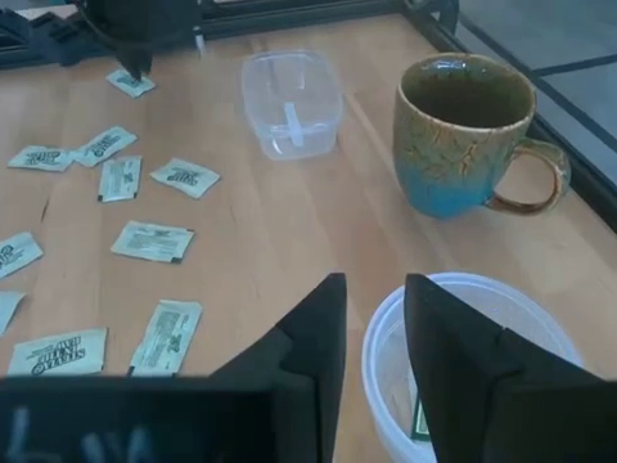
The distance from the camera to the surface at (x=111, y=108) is 19.8 inches.
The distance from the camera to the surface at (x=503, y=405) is 2.3 inches.
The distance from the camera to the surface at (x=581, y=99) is 77.4 inches.
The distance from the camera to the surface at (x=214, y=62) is 22.2 inches.
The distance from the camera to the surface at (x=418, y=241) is 13.9 inches.
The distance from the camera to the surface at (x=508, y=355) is 2.5 inches.
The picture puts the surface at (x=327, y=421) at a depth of 3.0 inches.
